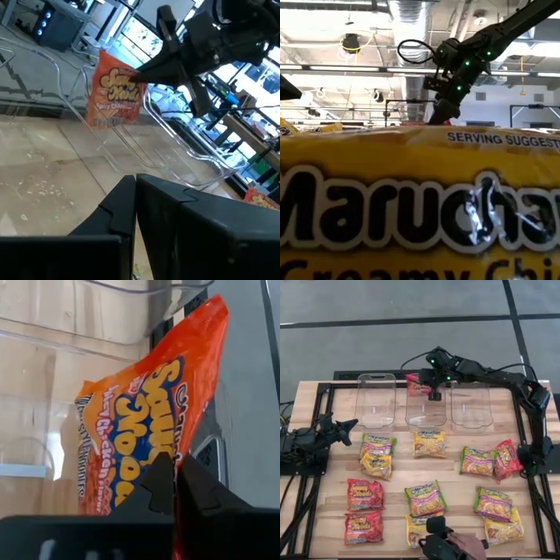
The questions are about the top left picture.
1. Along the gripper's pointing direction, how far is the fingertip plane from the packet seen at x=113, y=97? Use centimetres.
30.8 centimetres
